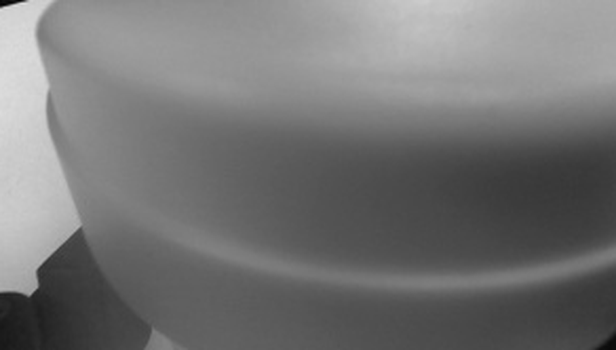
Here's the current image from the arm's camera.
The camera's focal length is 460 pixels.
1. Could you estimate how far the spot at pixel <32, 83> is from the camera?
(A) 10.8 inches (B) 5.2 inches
A
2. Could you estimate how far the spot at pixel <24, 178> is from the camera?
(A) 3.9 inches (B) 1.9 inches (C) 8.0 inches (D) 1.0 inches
C
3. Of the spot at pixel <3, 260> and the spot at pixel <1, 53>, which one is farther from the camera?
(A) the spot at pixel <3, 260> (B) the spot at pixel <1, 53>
B
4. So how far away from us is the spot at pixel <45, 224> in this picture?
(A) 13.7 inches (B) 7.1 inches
B
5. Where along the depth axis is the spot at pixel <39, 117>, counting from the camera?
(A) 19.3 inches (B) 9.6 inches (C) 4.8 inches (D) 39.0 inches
B
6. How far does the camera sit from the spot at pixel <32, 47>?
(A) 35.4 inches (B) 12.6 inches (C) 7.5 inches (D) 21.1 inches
B
